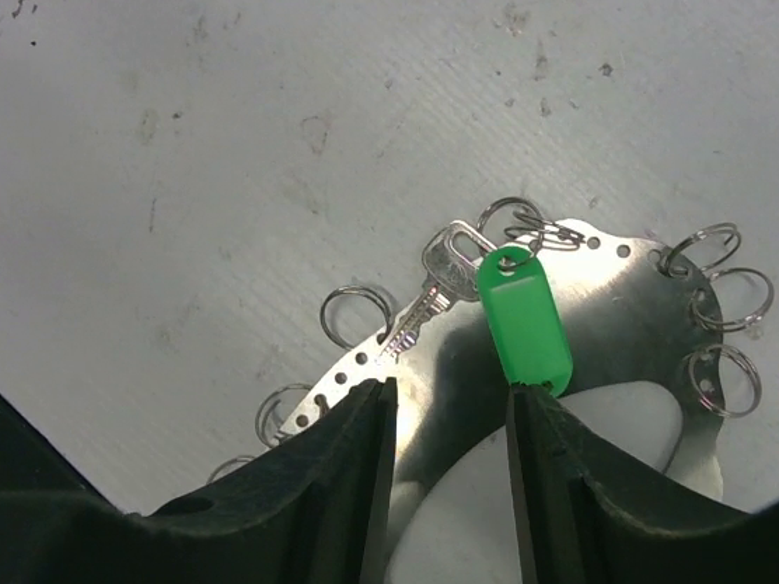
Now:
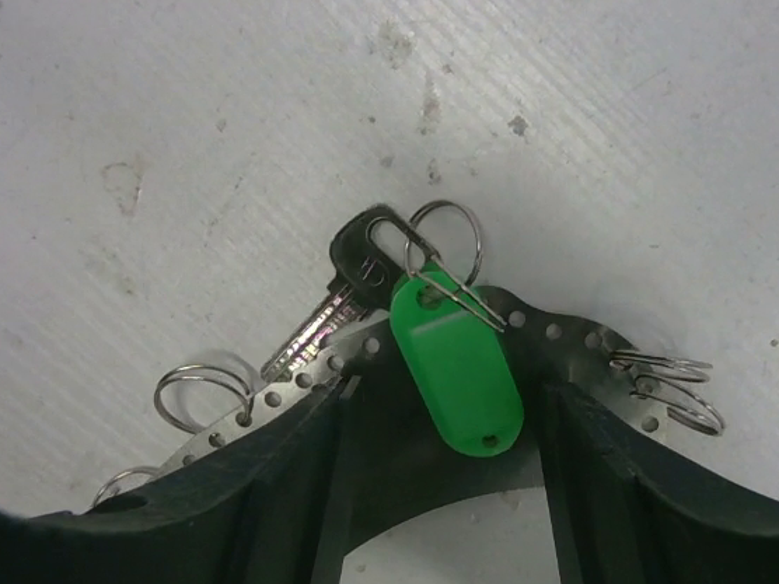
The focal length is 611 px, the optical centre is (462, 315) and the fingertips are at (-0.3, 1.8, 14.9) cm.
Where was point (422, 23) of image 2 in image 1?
[534, 2]
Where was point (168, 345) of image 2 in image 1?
[341, 253]
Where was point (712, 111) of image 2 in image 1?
[751, 48]
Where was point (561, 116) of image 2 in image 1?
[638, 61]
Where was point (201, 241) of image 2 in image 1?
[370, 169]
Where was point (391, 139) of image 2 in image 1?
[512, 86]
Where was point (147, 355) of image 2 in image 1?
[324, 262]
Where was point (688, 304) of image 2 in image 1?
[747, 196]
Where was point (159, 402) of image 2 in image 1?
[323, 316]
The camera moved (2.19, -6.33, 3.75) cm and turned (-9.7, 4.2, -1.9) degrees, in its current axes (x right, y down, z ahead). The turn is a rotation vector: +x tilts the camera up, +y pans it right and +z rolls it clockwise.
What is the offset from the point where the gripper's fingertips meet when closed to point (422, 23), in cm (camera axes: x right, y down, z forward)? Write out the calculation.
Same point in image 1: (534, 2)
Lens distortion: small
Corrected for the turn = (534, 2) rotated by (9.7, -4.2, 1.9) degrees = (507, -137)
Disparity in y = -137 - 23 = -160 px
Pixels from centre = -137 - 315 = -452 px
Depth = (focal length * move down - pixels from centre * move ahead) / disparity = (611 * (-6.33) - (-452) * 3.75) / (-160) = (-3867.63 - (-1695)) / (-160) = -2172.63 / (-160) = 13.6 cm
Right of the camera = (x - centre x) * depth / focal length = (422 - 462) * 13.6 / 611 = -0.9 cm
Down from the camera = (y - centre y) * depth / focal length = (23 - 315) * 13.6 / 611 = -6.5 cm
From the fingertips = (right, down, depth) - fingertips = (-0.9, -6.5, 13.6) - (-0.3, 1.8, 14.9) = (-0.6, -8.3, -1.3) cm
Between the fingers? no
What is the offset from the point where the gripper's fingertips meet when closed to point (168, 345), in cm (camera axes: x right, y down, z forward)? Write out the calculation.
Same point in image 1: (341, 253)
Lens distortion: small
Corrected for the turn = (341, 253) rotated by (9.7, -4.2, 1.9) degrees = (293, 138)
Disparity in y = 138 - 345 = -207 px
Pixels from centre = 138 - 315 = -177 px
Depth = (focal length * move down - pixels from centre * move ahead) / disparity = (611 * (-6.33) - (-177) * 3.75) / (-207) = (-3867.63 - (-663.75)) / (-207) = -3203.88 / (-207) = 15.5 cm
Right of the camera = (x - centre x) * depth / focal length = (168 - 462) * 15.5 / 611 = -7.5 cm
Down from the camera = (y - centre y) * depth / focal length = (345 - 315) * 15.5 / 611 = 0.8 cm
From the fingertips = (right, down, depth) - fingertips = (-7.5, 0.8, 15.5) - (-0.3, 1.8, 14.9) = (-7.2, -1.0, 0.6) cm
Between the fingers? no
